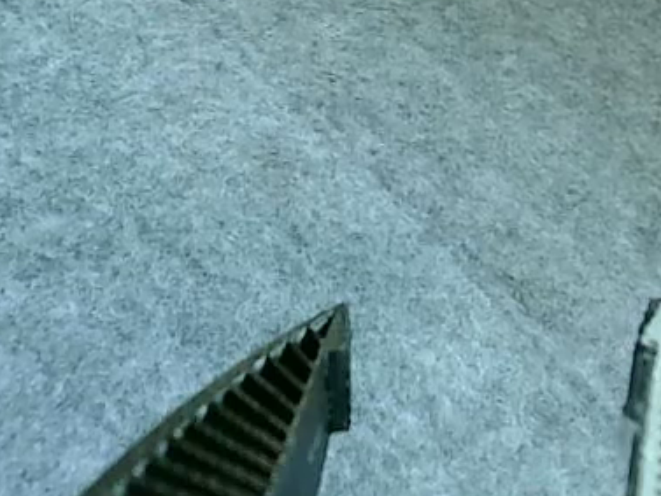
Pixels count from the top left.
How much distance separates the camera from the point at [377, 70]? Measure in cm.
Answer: 27.9 cm
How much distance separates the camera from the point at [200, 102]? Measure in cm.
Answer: 25.4 cm
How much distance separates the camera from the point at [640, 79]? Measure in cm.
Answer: 30.5 cm
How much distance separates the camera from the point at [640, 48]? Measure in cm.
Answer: 31.8 cm
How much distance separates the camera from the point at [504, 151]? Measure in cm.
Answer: 26.7 cm
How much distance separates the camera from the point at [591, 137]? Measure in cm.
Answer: 27.9 cm
